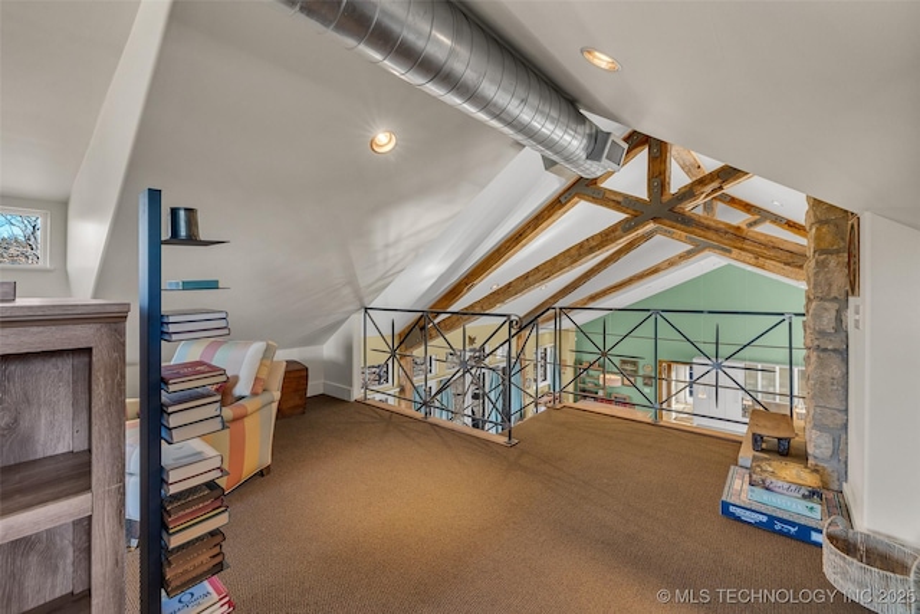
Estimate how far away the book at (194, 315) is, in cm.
147.3
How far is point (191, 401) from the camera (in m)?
1.464
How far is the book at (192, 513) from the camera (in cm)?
146.2
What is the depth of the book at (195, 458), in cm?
149.2
